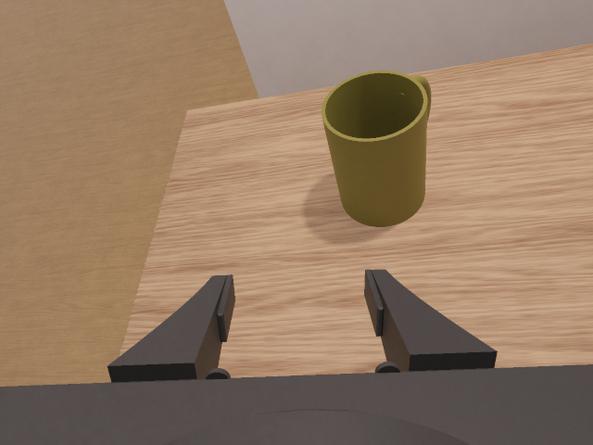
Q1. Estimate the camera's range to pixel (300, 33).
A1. 841 millimetres

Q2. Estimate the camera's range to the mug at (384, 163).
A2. 322 millimetres

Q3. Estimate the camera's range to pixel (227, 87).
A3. 2210 millimetres

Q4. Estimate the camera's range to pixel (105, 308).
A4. 1580 millimetres

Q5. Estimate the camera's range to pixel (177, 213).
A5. 458 millimetres

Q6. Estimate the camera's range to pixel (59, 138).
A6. 2287 millimetres

